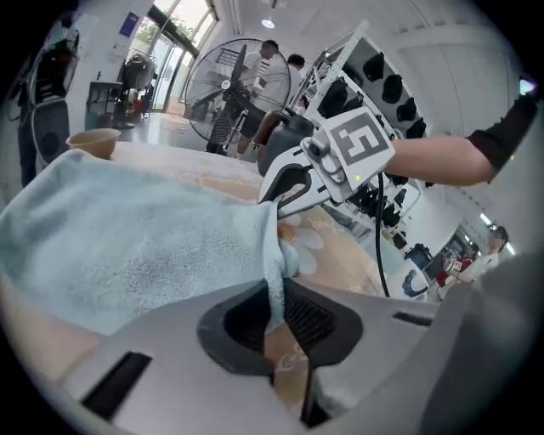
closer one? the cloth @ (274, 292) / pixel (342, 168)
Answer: The cloth @ (274, 292).
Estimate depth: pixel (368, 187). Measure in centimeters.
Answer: I'd say 100.4 cm.
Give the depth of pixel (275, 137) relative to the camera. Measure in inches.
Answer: It's 13.8 in away.
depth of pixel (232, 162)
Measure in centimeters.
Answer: It's 38.6 cm away.
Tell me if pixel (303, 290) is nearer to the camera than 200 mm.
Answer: Yes
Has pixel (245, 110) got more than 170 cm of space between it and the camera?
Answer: No
